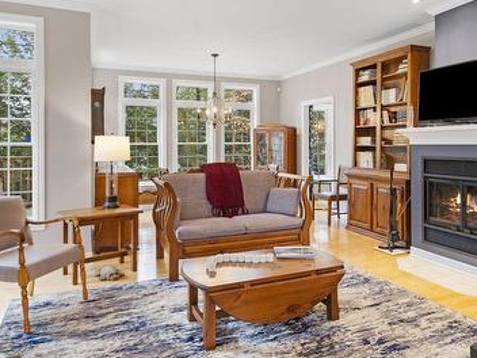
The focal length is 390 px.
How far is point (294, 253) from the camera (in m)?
2.88
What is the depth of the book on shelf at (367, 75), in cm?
576.6
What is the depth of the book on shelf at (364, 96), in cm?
577.3
